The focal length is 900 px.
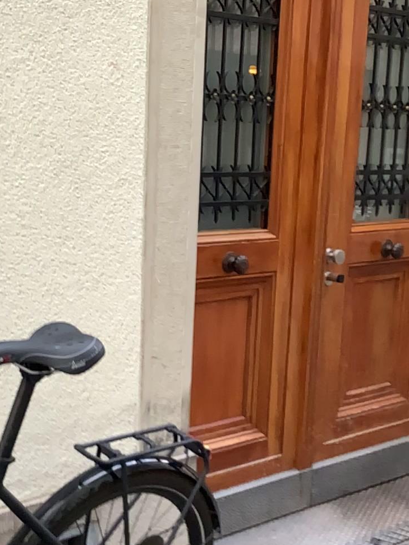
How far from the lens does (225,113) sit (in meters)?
2.95

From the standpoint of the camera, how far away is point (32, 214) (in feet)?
6.98

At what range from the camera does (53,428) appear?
2.25 metres

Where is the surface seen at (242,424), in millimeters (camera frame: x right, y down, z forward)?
(135, 536, 3172)

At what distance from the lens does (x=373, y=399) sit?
12.0 feet

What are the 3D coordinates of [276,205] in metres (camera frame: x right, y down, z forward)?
(0.24, -0.23, 3.13)

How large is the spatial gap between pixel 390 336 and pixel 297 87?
1144 millimetres

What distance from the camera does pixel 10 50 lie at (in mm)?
2031

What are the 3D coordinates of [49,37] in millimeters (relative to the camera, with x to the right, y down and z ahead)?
(-358, -540, 2093)

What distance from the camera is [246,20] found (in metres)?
2.94

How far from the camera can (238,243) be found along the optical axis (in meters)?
3.05

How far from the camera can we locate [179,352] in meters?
2.51

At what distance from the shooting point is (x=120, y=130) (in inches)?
89.4
